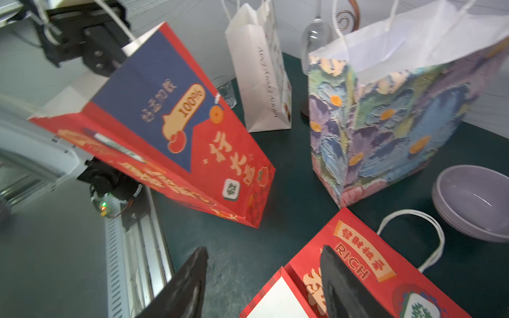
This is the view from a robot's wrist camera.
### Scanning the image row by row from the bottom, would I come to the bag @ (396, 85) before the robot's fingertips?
No.

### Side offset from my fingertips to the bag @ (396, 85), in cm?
About 13.6 cm right, I think.

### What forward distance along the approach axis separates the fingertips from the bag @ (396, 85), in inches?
5.1 in.

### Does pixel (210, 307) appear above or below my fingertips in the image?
In the image, pixel (210, 307) is below the fingertips.

